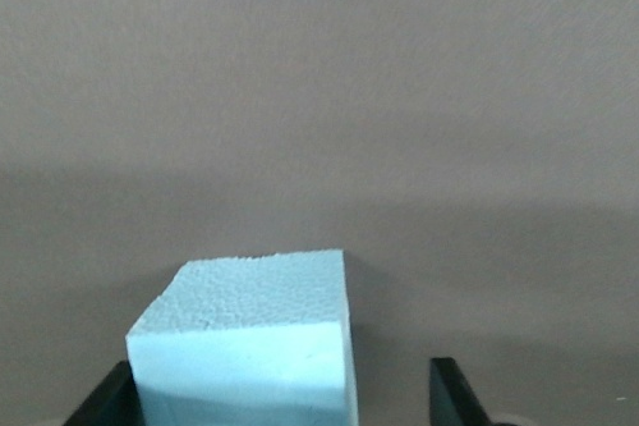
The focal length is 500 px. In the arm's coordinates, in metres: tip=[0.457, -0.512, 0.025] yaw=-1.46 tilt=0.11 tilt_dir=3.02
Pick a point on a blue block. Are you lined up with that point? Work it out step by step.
Blue block: pixel (242, 360)
Going straight down, the gripper lands at: (289, 392)
Offset right in the picture ~ -0.009 m
Offset up in the picture ~ 0.028 m
Picture right, in the arm's axes = (cos(yaw), sin(yaw)) = (cos(-1.46), sin(-1.46)) = (0.111, -0.994)
Picture up, in the arm's axes = (-sin(yaw), cos(yaw)) = (0.994, 0.111)
Move = offset right * picture right + offset up * picture up = -0.009 * (0.111, -0.994) + 0.028 * (0.994, 0.111) = (0.027, 0.012) m
Target = tip + move = (0.457, -0.512) + (0.027, 0.012) = (0.484, -0.500) m
Length of the move = sqrt(0.027**2 + 0.012**2) = 0.030 m
Lined up (within 0.02 m)? 0.030 >= 0.02, so no
